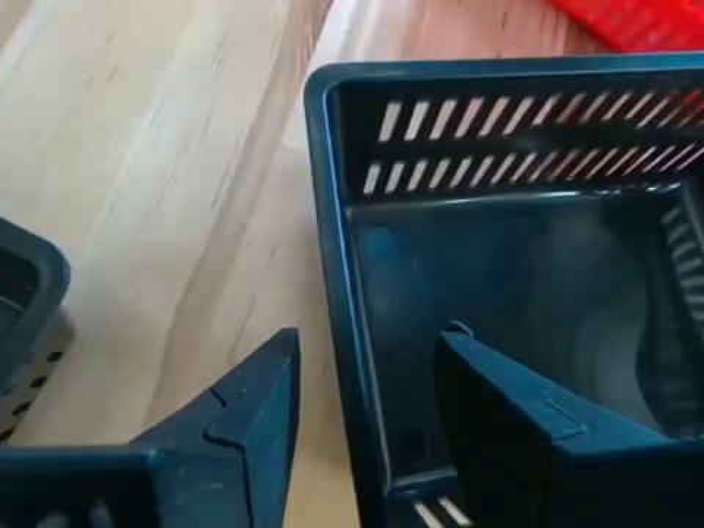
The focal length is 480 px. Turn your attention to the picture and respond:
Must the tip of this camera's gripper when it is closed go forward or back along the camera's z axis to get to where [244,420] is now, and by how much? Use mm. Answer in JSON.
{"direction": "back", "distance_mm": 47}

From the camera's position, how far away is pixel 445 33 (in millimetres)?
176

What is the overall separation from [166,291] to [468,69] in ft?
0.325

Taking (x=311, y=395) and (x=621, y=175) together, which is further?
(x=621, y=175)

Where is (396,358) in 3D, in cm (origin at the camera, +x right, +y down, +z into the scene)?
(1.3, 2.8, 14.3)

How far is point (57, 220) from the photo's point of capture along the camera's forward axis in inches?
5.28

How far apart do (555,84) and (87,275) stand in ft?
0.440

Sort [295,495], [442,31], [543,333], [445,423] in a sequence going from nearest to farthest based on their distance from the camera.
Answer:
[445,423] → [295,495] → [543,333] → [442,31]

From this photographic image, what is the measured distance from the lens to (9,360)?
82 millimetres

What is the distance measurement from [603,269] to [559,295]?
1.9 centimetres

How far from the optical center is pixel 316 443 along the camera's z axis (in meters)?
0.133

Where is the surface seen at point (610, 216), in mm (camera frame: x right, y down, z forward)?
(89, -16, 168)

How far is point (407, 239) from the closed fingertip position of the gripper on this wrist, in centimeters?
5.3

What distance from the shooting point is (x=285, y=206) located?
148mm

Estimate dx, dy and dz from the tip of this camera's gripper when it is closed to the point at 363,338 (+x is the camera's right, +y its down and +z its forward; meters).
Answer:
(-0.001, 0.003, 0.032)

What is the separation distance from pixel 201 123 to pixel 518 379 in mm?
121

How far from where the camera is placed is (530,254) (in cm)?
16.0

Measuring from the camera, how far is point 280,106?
15.7cm

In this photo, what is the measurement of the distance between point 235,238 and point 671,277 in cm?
14.6

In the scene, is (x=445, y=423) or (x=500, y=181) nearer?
(x=445, y=423)

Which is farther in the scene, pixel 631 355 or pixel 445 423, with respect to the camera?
pixel 631 355

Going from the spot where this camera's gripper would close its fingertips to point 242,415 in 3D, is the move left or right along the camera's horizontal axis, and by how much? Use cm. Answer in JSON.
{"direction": "left", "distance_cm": 1.9}

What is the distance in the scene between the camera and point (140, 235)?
0.451 feet

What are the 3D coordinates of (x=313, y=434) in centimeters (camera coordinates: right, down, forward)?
(-1.1, 4.8, 13.4)

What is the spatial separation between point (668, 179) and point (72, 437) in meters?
0.205

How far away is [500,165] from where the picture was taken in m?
0.147

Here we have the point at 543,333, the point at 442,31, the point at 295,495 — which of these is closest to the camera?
the point at 295,495
